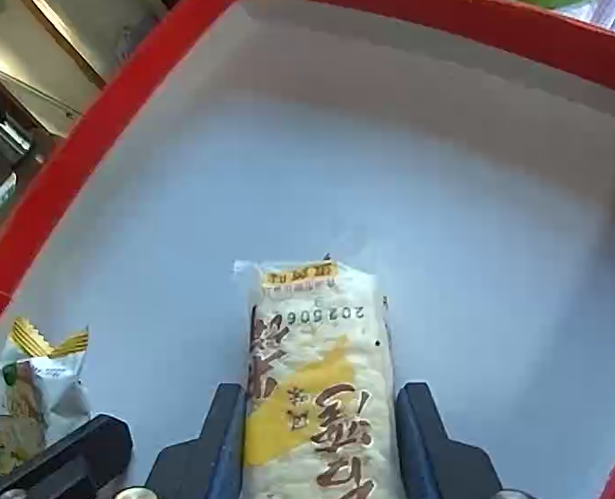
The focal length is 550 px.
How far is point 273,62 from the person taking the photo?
195mm

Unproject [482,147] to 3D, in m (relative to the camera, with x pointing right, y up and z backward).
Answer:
(0.050, 0.029, -0.150)

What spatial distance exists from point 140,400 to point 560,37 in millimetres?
160

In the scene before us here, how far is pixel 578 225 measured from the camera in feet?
0.425

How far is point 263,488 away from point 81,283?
0.118 metres

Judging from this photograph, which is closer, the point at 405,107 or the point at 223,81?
the point at 405,107

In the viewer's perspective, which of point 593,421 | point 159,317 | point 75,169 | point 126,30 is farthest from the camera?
point 126,30

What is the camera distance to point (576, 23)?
0.122 metres

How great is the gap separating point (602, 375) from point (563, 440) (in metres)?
0.017

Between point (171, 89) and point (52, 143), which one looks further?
point (52, 143)

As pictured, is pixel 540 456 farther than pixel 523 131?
No

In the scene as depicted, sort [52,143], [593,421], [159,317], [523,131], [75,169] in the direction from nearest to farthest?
[593,421], [523,131], [159,317], [75,169], [52,143]

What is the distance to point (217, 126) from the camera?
19.4cm

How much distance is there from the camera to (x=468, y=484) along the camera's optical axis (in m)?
0.080

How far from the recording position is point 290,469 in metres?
0.101

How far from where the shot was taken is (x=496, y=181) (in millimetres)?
144

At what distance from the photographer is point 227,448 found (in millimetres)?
93

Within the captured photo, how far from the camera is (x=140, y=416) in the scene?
15.6 centimetres

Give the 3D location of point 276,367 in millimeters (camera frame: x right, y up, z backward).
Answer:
(-7, -25, -117)

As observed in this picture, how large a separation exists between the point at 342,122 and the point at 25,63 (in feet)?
6.328

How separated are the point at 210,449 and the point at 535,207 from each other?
0.101 meters

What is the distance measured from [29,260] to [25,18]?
185.3 centimetres

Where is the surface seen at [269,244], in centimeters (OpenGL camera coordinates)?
(-1.1, 0.1, -16.5)
